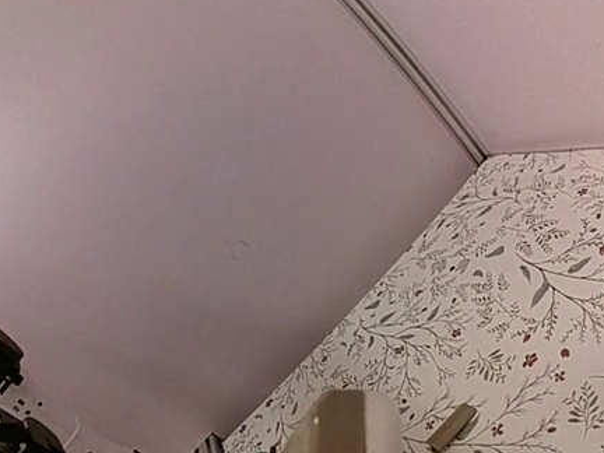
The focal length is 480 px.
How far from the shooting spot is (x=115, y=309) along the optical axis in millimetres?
737

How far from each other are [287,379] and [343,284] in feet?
0.642

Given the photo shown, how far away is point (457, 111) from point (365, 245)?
12.13 inches

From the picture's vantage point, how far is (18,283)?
689 mm

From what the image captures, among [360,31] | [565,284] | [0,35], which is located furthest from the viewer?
[360,31]

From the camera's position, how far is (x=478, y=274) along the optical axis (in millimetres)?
598

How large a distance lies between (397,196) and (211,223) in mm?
338

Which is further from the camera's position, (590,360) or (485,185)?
(485,185)

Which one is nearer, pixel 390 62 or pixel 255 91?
pixel 255 91

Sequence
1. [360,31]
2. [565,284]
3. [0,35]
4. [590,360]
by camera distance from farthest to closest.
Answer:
1. [360,31]
2. [0,35]
3. [565,284]
4. [590,360]

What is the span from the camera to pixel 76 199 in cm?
70.9

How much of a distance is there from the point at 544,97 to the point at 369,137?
12.57 inches

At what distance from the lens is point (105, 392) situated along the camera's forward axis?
0.739m

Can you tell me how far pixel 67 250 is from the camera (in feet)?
2.329

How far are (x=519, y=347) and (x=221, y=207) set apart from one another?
0.509 m

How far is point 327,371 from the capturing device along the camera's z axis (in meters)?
0.696

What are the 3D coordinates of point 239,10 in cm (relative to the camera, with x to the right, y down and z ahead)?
(-10.9, -37.0, 75.9)

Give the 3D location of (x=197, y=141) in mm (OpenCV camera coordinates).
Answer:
(-170, -137, 758)

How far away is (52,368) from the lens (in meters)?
0.711

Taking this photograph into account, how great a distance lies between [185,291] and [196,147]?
23.6 cm

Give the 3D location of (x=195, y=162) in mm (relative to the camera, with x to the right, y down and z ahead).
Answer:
(-174, -103, 759)

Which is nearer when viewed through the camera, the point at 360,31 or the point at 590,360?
the point at 590,360

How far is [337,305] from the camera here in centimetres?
84.3
